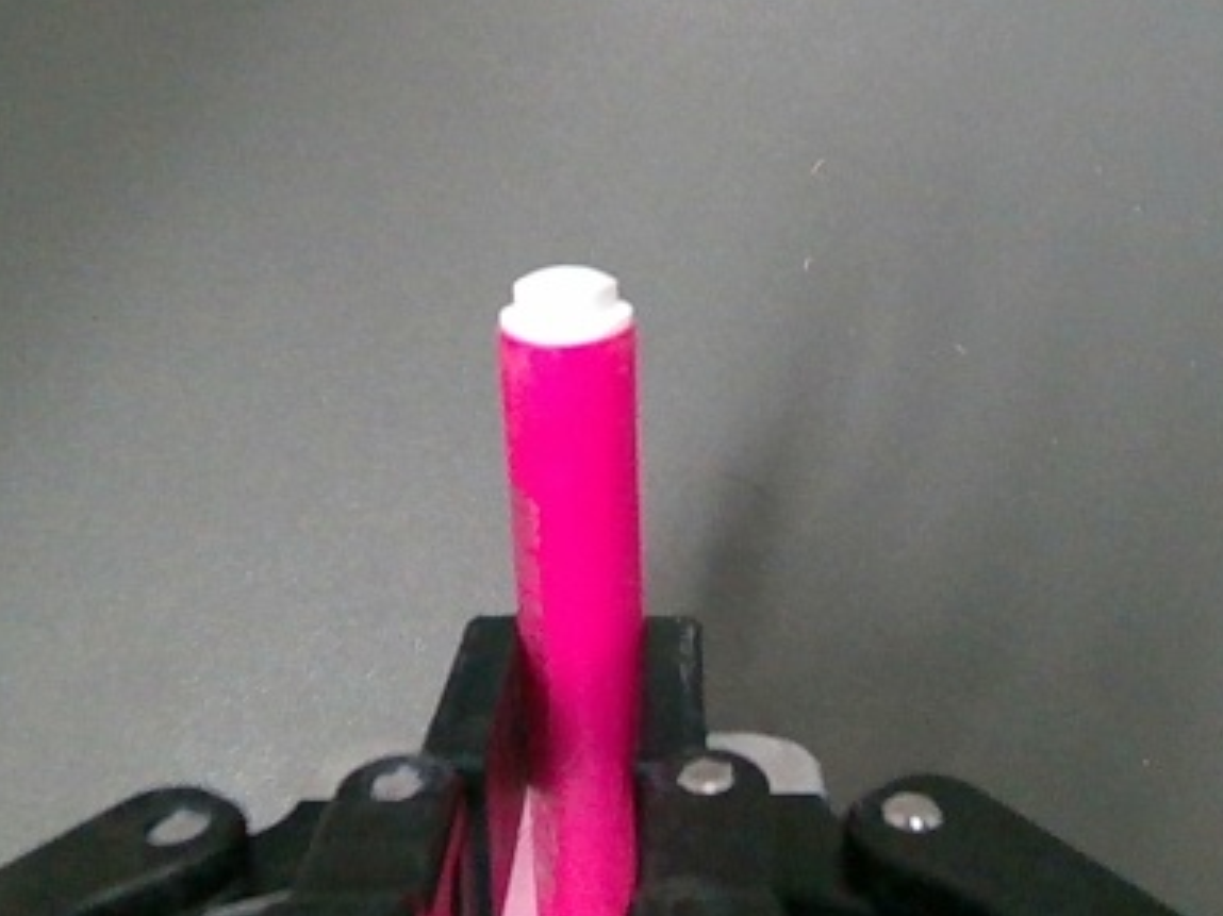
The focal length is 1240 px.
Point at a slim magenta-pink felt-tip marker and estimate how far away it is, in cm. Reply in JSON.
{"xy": [573, 617], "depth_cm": 14.2}
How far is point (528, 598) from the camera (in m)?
0.145
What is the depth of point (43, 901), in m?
0.100
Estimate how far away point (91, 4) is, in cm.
29.5
